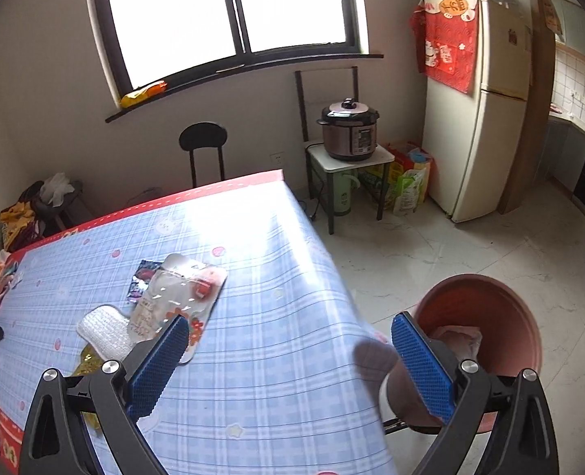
Q: If I'm looking through this camera, how far away is the surface at (81, 199)?
A: 111.3 cm.
Q: Estimate how far from the lens the surface at (445, 232) is.
A: 133.0 cm.
Q: The surface at (399, 271): how much farther than the surface at (223, 209)?
A: 69.1 cm.
Q: The surface at (436, 203) — depth?
A: 152.0 cm.
Q: depth of the surface at (233, 77)
A: 106.8 cm.
Q: Between the surface at (445, 232) and the surface at (436, 203), how far is it?
A: 28.5 cm.
Q: In this picture, how far from the camera is the surface at (238, 363)?
A: 27.6 cm.
Q: distance the surface at (223, 209) and the surface at (238, 363)
A: 32.4 cm.
